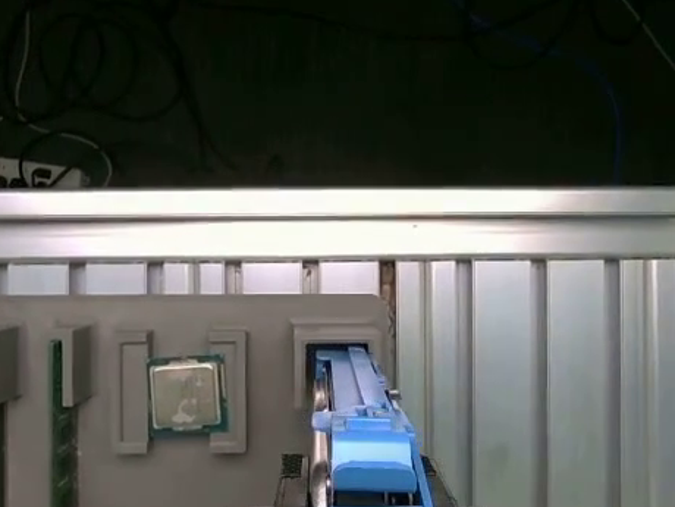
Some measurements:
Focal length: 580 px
the square silver processor chip at (184,385) z-depth: 11 in
